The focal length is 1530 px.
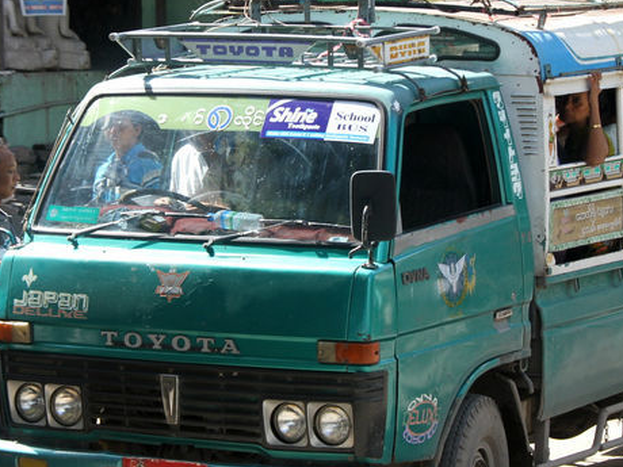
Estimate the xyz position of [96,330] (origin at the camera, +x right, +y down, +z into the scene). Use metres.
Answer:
(-0.83, 0.38, 5.94)

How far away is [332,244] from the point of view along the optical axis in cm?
584

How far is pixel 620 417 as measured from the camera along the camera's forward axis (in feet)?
25.2

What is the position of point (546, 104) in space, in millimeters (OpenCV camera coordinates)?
(1044, -572, 6781)

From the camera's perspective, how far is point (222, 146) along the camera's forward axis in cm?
623

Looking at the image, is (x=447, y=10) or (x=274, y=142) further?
(x=447, y=10)

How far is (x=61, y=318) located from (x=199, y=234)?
63 centimetres

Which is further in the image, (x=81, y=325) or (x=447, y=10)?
(x=447, y=10)

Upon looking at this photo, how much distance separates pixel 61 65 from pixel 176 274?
32.9 feet

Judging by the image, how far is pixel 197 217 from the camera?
611cm

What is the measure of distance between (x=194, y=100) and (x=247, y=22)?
1273 mm

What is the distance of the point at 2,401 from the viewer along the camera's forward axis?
625 cm

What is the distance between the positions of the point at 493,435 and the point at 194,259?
5.25 feet

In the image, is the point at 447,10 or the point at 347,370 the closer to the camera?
the point at 347,370

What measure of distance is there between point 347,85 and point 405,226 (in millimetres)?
624

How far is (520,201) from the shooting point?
6728mm

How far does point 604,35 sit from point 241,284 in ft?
8.39

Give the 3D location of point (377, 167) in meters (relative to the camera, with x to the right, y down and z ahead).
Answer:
(0.26, -0.26, 5.98)

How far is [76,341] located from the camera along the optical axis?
19.7ft

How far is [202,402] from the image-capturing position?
5834 millimetres

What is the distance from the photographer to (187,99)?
6385mm
